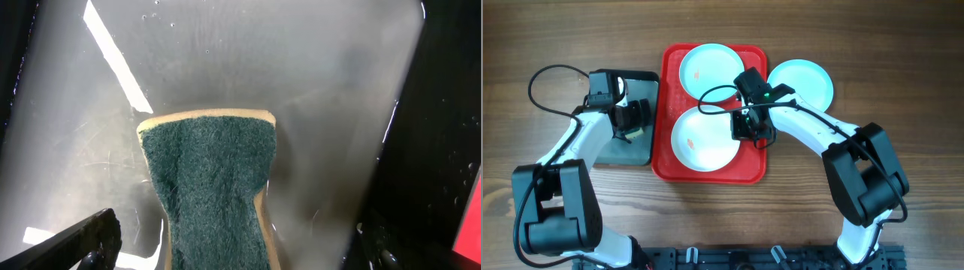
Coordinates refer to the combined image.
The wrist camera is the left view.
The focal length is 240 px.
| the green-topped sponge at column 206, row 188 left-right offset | 1 cm left |
